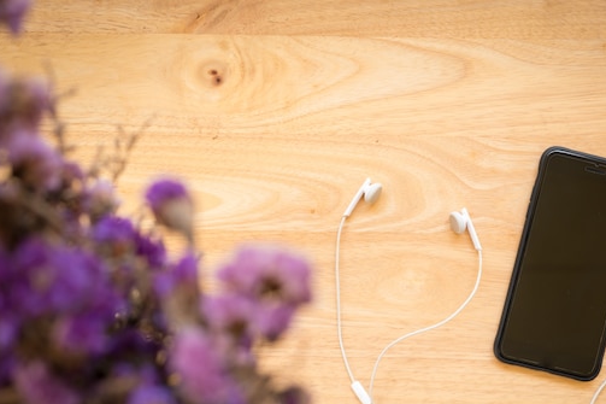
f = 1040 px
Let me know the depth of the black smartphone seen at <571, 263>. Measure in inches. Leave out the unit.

26.5

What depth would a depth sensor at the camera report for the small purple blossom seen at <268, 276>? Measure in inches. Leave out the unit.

16.3

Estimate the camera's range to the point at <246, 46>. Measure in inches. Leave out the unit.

26.5

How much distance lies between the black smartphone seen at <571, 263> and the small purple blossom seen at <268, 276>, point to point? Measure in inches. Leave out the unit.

12.4

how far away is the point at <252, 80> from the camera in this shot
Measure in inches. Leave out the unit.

26.5

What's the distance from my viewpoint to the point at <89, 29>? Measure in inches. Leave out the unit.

26.4

